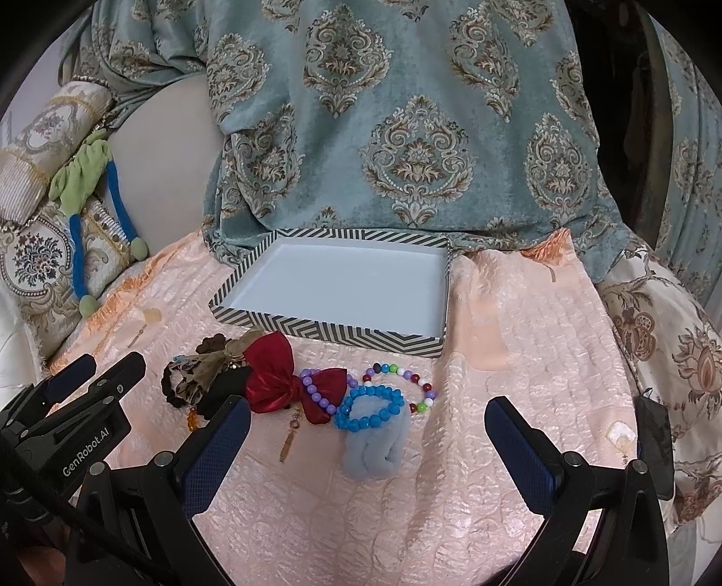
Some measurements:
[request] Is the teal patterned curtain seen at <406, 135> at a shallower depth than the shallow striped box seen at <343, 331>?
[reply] No.
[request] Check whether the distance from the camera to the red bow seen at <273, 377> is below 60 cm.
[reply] Yes.
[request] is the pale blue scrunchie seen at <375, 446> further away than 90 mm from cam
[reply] Yes.
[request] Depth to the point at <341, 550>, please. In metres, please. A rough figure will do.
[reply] 0.17 m.
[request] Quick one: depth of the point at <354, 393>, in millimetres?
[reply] 259 mm.
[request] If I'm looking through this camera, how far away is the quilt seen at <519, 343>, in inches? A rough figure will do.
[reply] 13 in.
